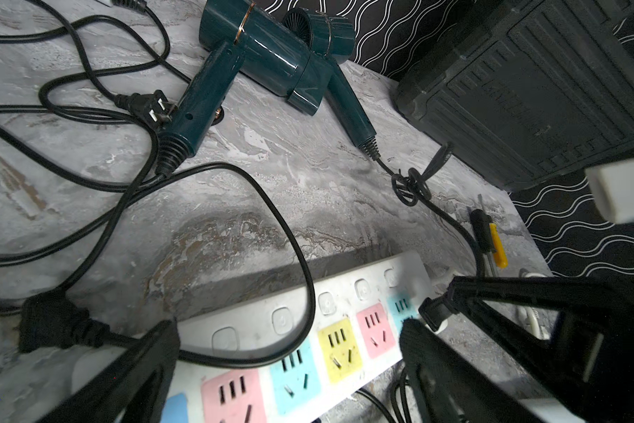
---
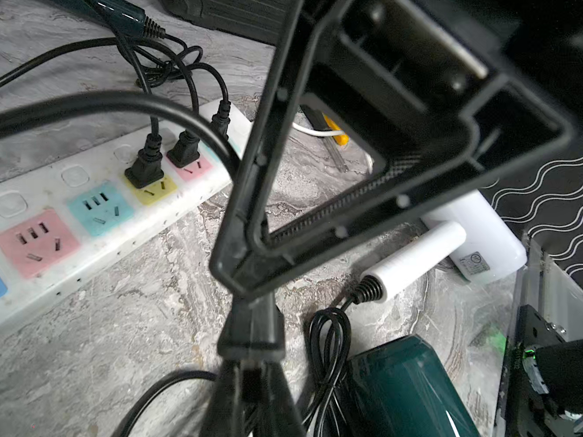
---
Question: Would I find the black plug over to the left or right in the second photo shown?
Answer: Left

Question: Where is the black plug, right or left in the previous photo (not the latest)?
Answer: Left

